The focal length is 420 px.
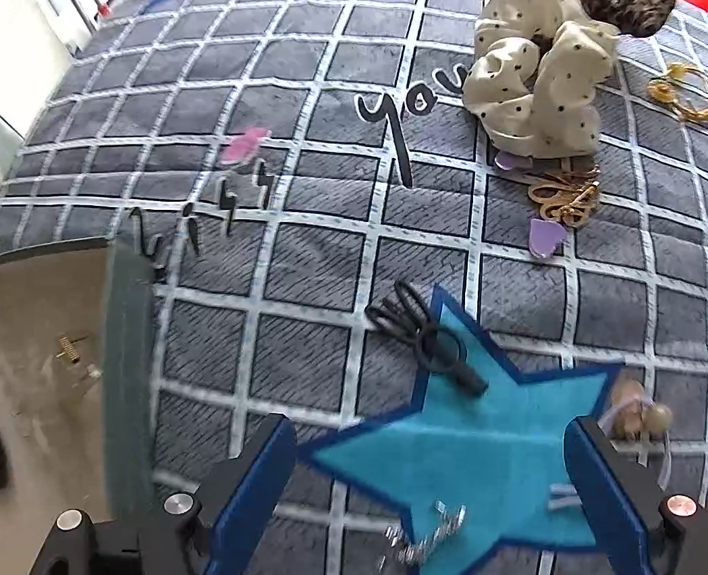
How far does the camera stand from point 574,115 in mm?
153

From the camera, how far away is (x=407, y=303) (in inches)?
6.51

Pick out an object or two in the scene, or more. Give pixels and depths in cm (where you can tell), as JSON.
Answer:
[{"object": "blue star", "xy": [478, 455], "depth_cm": 14.7}, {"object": "checked blanket", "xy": [289, 266], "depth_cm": 17.2}, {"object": "box", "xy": [19, 320]}]

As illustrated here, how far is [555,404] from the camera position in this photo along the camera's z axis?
0.15 meters

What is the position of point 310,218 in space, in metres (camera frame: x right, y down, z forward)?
(-0.019, -0.030, 0.177)

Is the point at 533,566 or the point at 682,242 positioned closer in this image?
the point at 533,566

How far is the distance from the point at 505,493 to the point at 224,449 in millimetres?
114

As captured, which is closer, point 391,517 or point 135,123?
point 391,517

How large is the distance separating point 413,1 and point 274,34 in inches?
3.53

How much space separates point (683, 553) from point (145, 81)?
310mm

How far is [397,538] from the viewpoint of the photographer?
14.1 cm

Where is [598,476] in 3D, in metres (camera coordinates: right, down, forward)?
(0.053, 0.043, 0.075)

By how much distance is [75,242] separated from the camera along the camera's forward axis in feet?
0.49

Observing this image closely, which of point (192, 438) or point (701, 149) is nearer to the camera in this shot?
point (192, 438)

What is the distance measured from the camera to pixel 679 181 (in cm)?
17.3

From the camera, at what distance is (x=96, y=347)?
166 millimetres

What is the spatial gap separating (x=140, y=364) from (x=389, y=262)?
0.11 m

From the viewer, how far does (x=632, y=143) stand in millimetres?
182
